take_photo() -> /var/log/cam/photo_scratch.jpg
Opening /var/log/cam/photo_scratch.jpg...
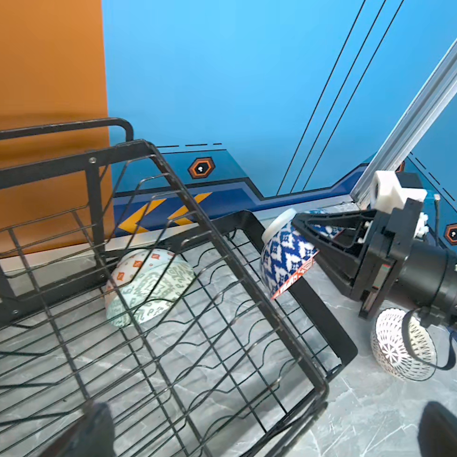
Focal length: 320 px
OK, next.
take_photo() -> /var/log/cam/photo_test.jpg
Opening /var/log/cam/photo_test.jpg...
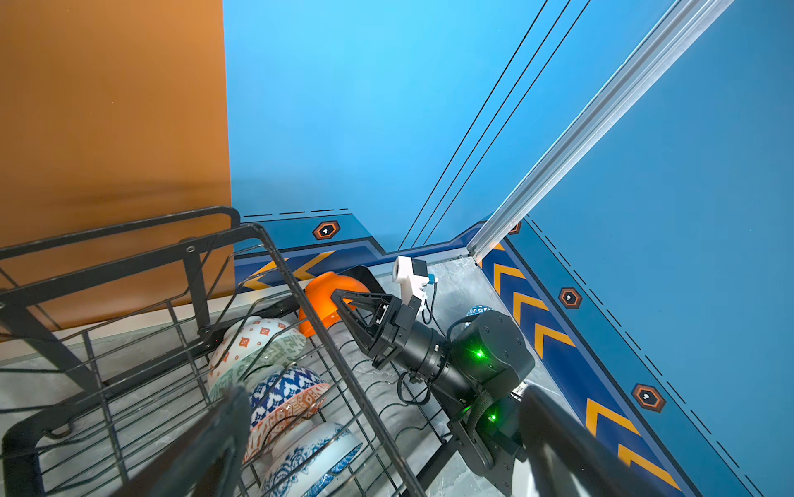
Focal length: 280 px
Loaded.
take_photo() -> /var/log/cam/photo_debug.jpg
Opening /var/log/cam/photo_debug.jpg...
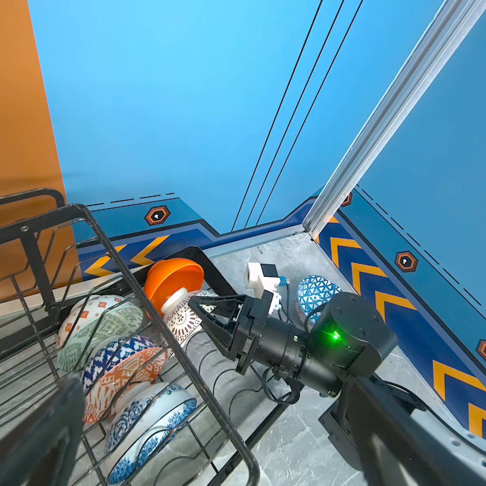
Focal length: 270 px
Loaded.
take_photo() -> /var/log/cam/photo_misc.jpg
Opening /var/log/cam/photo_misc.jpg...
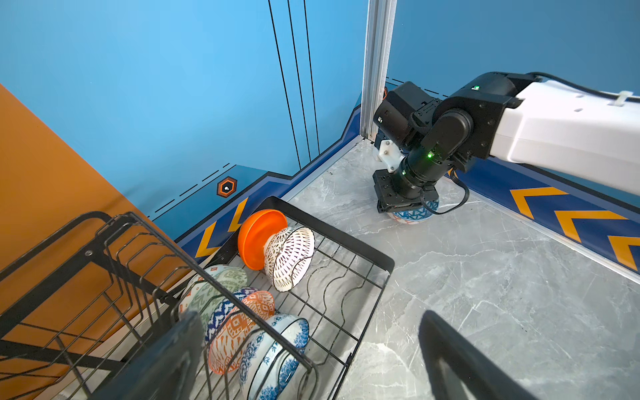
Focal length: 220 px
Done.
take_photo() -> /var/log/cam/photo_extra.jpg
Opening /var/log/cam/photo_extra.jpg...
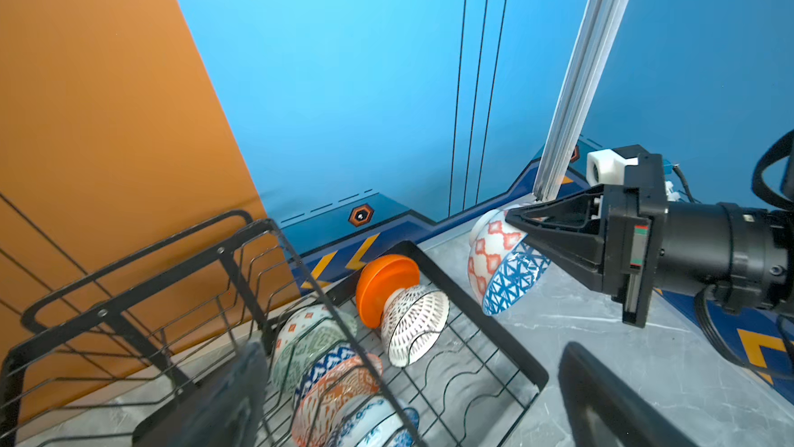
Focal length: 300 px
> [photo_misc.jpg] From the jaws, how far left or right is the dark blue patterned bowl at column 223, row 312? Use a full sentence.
The left/right displacement of the dark blue patterned bowl at column 223, row 312 relative to the tool tip is 0.118 m to the left.
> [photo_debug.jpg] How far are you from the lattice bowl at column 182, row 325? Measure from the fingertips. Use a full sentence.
The straight-line distance between the gripper tips and the lattice bowl at column 182, row 325 is 0.279 m.
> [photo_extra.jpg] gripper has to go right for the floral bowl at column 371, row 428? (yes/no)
no
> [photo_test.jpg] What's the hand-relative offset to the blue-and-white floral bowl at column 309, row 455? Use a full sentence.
Seen from the gripper's frame, the fingertips reach the blue-and-white floral bowl at column 309, row 455 by moving 0.072 m to the left, 0.202 m down and 0.093 m forward.
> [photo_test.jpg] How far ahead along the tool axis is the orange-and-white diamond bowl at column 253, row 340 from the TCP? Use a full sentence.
The axial distance from the jaws to the orange-and-white diamond bowl at column 253, row 340 is 0.172 m.
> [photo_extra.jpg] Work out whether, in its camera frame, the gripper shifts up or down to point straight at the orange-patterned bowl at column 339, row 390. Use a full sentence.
Judging by the wrist camera, the tool tip reaches alignment with the orange-patterned bowl at column 339, row 390 by moving down.
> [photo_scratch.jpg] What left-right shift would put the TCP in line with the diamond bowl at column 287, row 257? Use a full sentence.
To be in line with the diamond bowl at column 287, row 257, the fingertips should slide 0.021 m to the right.
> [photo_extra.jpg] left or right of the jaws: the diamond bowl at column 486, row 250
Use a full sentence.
Relative to my fingers, the diamond bowl at column 486, row 250 is on my right.
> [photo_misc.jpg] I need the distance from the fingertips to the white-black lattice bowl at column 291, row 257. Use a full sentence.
The distance separating the white-black lattice bowl at column 291, row 257 from the fingertips is 0.319 m.
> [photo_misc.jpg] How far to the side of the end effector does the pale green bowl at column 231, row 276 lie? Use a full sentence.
Taken left-right from the claw, the pale green bowl at column 231, row 276 is located 0.127 m to the left.
